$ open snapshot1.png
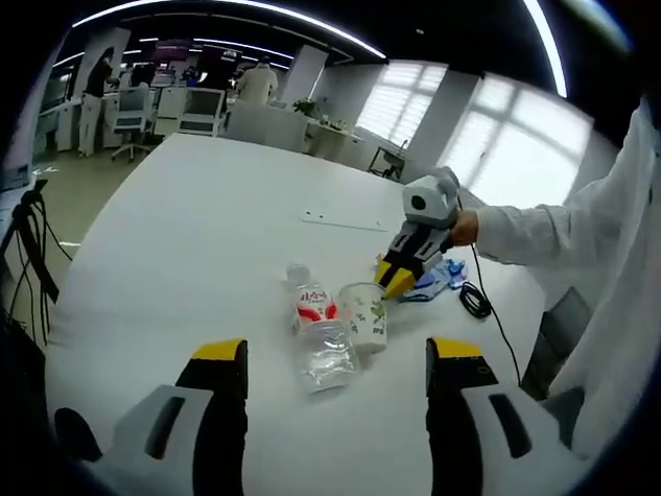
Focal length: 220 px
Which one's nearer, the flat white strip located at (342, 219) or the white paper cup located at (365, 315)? Of the flat white strip located at (342, 219) and the white paper cup located at (365, 315), the camera is closer to the white paper cup.
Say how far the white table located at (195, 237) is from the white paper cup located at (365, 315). In the real scene, the white table located at (195, 237) and the white paper cup located at (365, 315) are separated by 29.3 centimetres, point to point.
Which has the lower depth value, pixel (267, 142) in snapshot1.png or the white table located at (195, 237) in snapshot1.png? Pixel (267, 142) in snapshot1.png and the white table located at (195, 237) in snapshot1.png differ in depth, and the closer of them is the white table located at (195, 237) in snapshot1.png.
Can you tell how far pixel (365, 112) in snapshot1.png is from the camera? The camera sees pixel (365, 112) in snapshot1.png at a depth of 402.5 centimetres.
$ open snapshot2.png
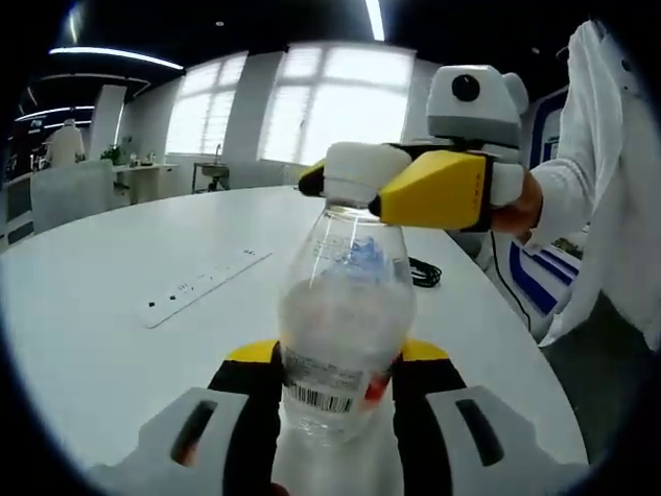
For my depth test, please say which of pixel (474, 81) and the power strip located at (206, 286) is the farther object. Of pixel (474, 81) and the power strip located at (206, 286), the more distant from the viewpoint is the power strip located at (206, 286).
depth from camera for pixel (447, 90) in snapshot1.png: The camera's distance to pixel (447, 90) in snapshot1.png comes out to 232.4 centimetres.
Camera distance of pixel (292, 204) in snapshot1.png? From the look of it, pixel (292, 204) in snapshot1.png is 54.1 centimetres from the camera.
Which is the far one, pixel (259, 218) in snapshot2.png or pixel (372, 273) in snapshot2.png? Of pixel (259, 218) in snapshot2.png and pixel (372, 273) in snapshot2.png, the camera is farther from pixel (259, 218) in snapshot2.png.
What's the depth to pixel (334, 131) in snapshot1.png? The z-distance from the camera to pixel (334, 131) in snapshot1.png is 309.6 centimetres.
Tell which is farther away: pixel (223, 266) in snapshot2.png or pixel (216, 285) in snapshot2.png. Between pixel (223, 266) in snapshot2.png and pixel (216, 285) in snapshot2.png, the greater distance from the camera belongs to pixel (223, 266) in snapshot2.png.
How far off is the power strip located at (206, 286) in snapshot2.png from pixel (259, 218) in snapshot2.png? The power strip located at (206, 286) in snapshot2.png lies at a distance from pixel (259, 218) in snapshot2.png of about 40.7 centimetres.
